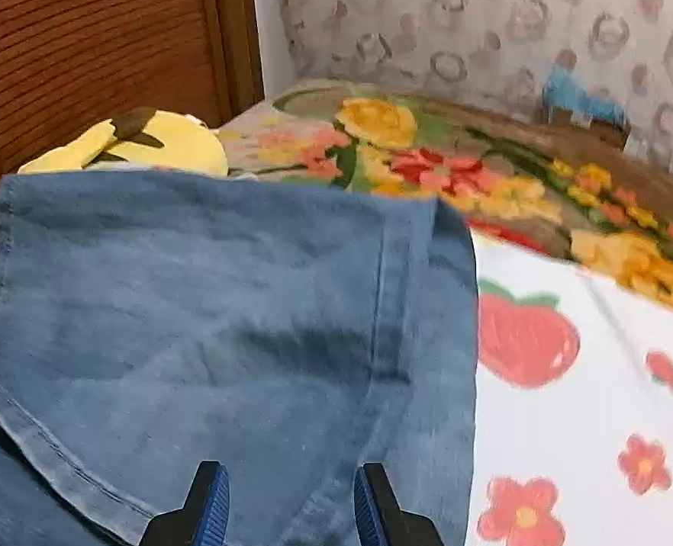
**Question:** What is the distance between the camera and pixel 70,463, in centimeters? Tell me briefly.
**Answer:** Pixel 70,463 is at a depth of 18 cm.

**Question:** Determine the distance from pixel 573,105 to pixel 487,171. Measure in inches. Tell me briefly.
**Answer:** The direct distance between pixel 573,105 and pixel 487,171 works out to 31 in.

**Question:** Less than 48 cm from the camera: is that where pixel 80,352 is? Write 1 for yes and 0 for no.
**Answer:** 1

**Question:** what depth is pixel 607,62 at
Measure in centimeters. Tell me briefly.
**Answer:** The depth of pixel 607,62 is 142 cm.

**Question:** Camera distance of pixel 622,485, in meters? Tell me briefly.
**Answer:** The estimated depth of pixel 622,485 from the camera is 0.20 m.

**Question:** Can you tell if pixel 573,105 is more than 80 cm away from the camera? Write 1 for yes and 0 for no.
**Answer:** 1

